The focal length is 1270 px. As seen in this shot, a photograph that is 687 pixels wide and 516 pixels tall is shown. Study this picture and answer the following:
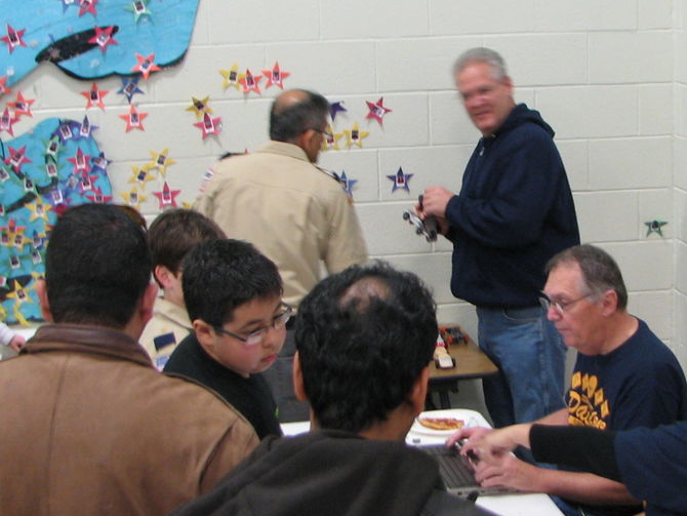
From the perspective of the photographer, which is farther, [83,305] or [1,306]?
[1,306]

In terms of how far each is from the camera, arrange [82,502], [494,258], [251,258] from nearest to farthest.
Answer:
[82,502] < [251,258] < [494,258]

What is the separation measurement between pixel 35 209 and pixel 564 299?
8.05 feet

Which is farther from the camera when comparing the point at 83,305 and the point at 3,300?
the point at 3,300

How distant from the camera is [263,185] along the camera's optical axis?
4.20 m

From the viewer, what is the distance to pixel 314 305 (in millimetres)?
1461

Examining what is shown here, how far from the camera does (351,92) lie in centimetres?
480

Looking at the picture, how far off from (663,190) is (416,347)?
371 cm

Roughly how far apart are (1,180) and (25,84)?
1.17 ft

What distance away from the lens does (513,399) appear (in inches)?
179

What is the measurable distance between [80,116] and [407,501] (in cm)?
364

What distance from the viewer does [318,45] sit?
475 cm

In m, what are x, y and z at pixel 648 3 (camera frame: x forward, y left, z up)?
(4.82, -1.18, 0.98)

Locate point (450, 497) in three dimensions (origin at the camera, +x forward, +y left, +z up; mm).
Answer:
(1385, -118, -263)

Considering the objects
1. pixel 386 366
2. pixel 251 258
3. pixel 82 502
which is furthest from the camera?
pixel 251 258

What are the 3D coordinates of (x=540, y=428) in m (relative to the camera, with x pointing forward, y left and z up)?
(2.73, -0.43, -0.37)

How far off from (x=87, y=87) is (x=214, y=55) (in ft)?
1.54

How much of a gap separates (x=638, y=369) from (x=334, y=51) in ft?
7.43

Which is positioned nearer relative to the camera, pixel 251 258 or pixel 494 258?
pixel 251 258

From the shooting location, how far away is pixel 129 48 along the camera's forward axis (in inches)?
185

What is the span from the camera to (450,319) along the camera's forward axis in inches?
198

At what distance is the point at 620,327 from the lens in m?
2.98

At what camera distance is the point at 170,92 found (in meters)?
4.75
